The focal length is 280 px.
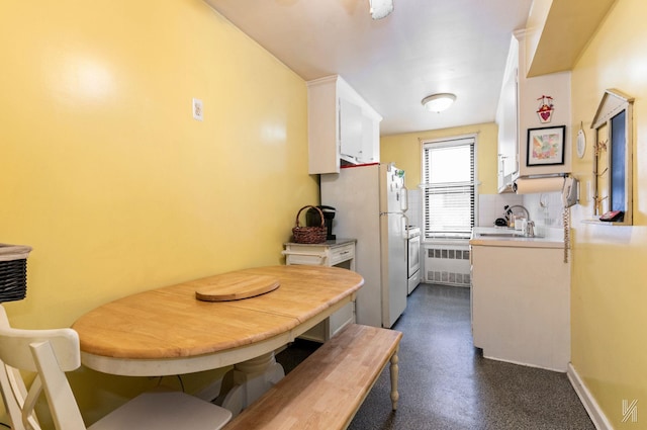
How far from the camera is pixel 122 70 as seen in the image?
1362 mm

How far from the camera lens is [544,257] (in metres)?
2.02

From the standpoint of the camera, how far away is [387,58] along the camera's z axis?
7.80 feet

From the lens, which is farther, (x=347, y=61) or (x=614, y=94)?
(x=347, y=61)

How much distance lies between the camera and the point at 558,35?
5.17 feet

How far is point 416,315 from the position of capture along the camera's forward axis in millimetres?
3143

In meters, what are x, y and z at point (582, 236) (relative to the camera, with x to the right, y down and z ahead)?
(1.58, 0.13, 1.74)

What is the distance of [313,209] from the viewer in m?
2.71

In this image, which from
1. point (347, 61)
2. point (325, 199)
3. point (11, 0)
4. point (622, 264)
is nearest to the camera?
point (11, 0)

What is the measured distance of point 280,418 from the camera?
40.0 inches

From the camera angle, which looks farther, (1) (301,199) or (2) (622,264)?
(1) (301,199)

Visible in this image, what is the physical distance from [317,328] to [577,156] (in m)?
2.27

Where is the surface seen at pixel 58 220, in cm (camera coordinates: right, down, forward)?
(-107, 2, 114)

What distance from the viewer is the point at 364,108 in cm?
338

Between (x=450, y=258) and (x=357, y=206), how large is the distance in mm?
2297

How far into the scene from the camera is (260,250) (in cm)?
223

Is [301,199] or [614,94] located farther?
[301,199]

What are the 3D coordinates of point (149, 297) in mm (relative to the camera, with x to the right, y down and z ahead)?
(-798, 379, 1302)

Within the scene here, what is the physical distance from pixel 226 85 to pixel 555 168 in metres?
2.33

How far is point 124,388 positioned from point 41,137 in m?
1.15

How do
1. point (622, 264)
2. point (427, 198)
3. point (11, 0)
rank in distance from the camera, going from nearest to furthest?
point (11, 0) → point (622, 264) → point (427, 198)

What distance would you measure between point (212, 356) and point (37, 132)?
109 centimetres

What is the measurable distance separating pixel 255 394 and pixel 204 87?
5.79 ft
